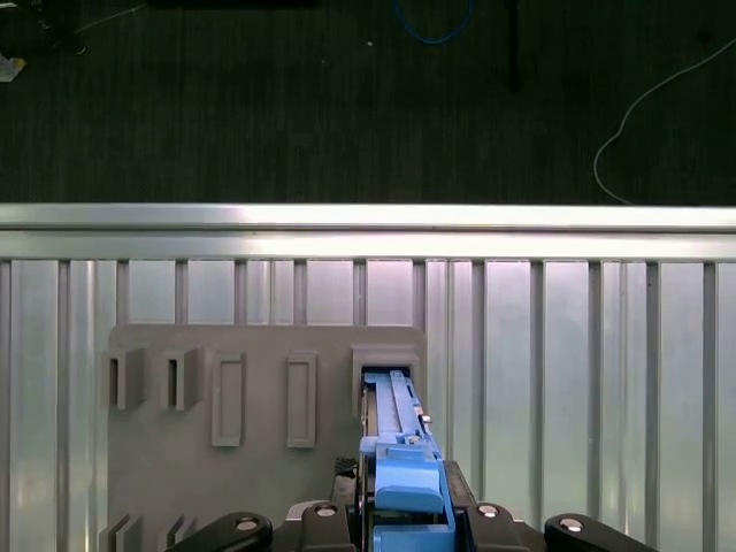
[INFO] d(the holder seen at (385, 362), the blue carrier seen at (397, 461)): 0.135 meters.
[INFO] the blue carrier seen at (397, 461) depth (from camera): 0.129 meters.
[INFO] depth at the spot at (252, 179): 1.121 meters.
